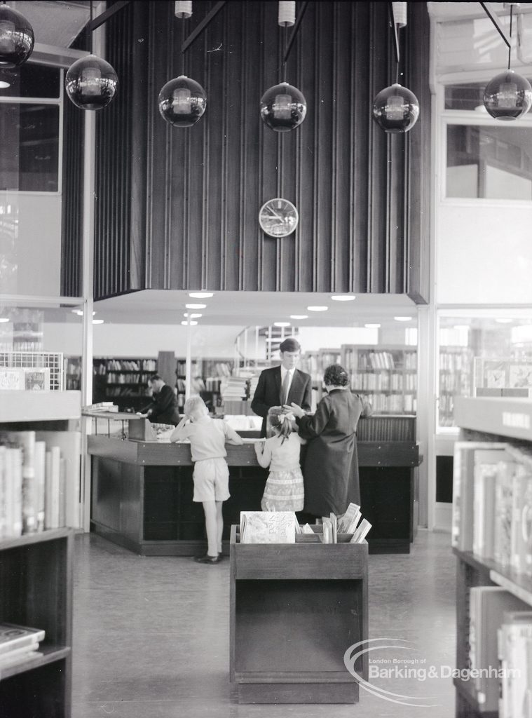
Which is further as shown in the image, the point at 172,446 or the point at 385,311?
the point at 385,311

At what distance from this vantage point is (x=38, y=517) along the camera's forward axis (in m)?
2.79

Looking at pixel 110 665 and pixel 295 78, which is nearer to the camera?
pixel 110 665

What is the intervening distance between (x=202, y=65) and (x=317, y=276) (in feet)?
7.54

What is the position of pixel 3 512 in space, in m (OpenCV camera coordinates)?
(-0.86, 0.50, 2.66)

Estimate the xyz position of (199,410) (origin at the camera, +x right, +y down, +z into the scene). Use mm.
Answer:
(-565, 438, 6879)

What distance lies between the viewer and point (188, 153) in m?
7.73

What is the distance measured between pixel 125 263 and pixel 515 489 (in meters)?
5.98

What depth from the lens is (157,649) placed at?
4652mm

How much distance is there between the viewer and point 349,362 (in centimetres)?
959

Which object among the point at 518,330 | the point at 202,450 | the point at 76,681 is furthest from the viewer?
the point at 518,330

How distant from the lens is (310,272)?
25.8 ft

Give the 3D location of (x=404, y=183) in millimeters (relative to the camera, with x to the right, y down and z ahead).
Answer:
(1347, -1705, 7863)

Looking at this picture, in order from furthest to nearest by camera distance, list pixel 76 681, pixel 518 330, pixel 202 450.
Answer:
pixel 518 330 → pixel 202 450 → pixel 76 681

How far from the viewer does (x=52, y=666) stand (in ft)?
9.86

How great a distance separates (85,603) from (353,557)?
239 centimetres

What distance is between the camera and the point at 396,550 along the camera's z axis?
7.43 m

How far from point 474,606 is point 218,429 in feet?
14.8

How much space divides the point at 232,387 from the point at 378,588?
14.2ft

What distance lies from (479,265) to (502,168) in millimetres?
1128

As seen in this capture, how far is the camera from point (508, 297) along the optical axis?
8719 millimetres

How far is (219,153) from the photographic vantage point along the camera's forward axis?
7.77 meters

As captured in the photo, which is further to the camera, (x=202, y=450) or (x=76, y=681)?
(x=202, y=450)
